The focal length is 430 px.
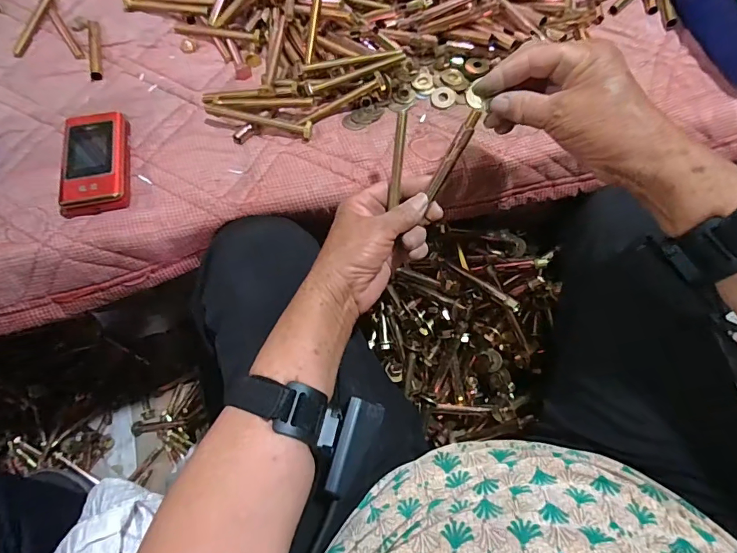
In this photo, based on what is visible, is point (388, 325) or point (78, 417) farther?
point (78, 417)

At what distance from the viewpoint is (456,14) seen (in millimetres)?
457

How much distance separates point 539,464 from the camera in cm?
31.7

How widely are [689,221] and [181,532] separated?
364 mm

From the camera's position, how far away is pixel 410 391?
523mm

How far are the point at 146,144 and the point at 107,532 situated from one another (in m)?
0.339

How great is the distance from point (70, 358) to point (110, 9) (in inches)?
24.03

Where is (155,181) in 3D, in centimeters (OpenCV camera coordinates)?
(-20.5, -9.2, 41.0)

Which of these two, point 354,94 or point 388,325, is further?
point 388,325

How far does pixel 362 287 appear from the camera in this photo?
0.343 m

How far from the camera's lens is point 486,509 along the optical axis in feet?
0.935

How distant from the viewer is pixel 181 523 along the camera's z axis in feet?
0.808

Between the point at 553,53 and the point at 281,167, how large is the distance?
0.815 ft

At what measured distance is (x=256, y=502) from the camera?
0.259 meters

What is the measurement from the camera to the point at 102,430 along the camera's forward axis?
2.506 feet

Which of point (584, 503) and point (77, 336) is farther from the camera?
point (77, 336)

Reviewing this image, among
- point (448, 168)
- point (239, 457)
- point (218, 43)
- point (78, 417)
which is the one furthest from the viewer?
point (78, 417)

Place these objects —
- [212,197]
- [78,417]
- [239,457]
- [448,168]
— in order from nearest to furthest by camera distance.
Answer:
[239,457] < [448,168] < [212,197] < [78,417]

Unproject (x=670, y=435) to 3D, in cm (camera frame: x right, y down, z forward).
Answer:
(24.4, 12.8, 34.4)

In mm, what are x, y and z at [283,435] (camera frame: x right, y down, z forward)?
(-56, 105, 282)

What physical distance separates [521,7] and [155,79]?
0.401 m

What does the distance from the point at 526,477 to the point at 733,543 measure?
5.83 inches

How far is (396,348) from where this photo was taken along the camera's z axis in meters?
0.534
